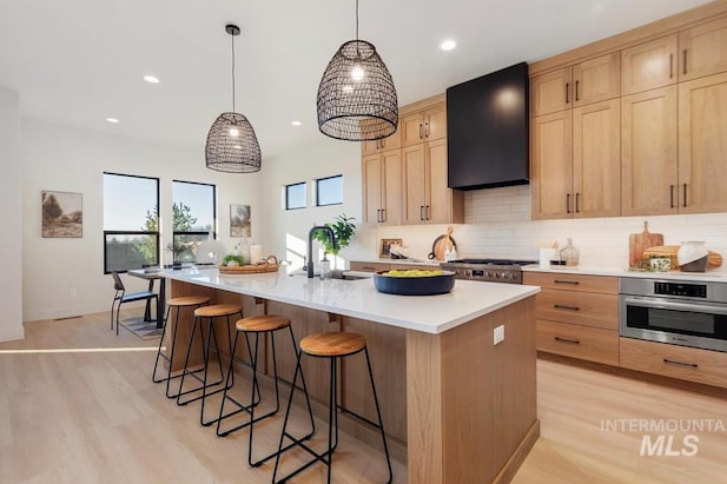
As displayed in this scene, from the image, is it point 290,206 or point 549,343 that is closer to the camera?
point 549,343

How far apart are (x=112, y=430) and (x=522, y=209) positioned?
401 cm

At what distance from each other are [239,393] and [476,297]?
6.55 ft

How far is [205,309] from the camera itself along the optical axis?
2.57 meters

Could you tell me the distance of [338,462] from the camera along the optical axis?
1.82 metres

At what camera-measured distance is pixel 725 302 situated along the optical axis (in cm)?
235

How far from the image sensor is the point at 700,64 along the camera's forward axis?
2574mm

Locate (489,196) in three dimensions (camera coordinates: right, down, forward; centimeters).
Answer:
(150, -55, 408)

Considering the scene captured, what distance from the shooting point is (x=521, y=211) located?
3.82 meters

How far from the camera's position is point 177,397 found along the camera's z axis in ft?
8.49

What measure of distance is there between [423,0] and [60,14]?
2.83 metres

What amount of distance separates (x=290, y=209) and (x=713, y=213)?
5999 millimetres

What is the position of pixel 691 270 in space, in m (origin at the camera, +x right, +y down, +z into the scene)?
(2.59, 0.22, 2.68)

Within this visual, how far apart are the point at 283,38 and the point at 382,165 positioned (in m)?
2.12

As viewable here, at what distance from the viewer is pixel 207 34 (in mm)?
2960

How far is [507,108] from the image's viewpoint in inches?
137

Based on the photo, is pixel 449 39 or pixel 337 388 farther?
pixel 449 39

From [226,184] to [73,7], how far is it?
4.47m

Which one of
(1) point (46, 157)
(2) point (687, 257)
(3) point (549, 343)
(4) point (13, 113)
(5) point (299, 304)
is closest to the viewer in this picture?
(5) point (299, 304)

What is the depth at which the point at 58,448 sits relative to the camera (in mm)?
1982

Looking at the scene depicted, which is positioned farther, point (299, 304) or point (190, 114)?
point (190, 114)

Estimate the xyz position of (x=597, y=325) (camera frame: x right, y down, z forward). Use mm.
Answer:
(1960, 699, 2858)

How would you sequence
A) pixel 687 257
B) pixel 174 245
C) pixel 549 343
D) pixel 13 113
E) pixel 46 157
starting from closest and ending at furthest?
pixel 687 257 → pixel 549 343 → pixel 13 113 → pixel 46 157 → pixel 174 245
